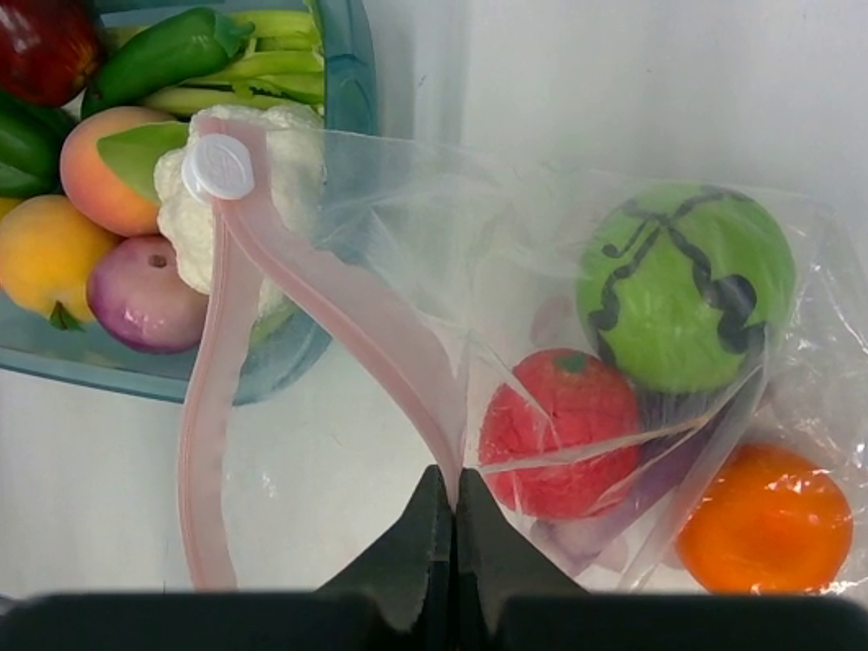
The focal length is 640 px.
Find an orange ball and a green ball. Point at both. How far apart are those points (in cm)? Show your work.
Orange ball: pixel (769, 530), depth ~ 27.0 cm
Green ball: pixel (689, 270), depth ~ 24.8 cm
Difference across the image ~ 11.4 cm
Depth difference = 27.0 - 24.8 = 2.2 cm
Total distance = sqrt(difference across the image**2 + depth difference**2) = sqrt(11.4**2 + 2.2**2) = 11.6 cm
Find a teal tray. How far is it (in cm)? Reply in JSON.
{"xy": [13, 339], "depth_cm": 40.5}
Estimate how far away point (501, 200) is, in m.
0.355
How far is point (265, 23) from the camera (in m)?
0.350
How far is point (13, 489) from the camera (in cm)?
51.7
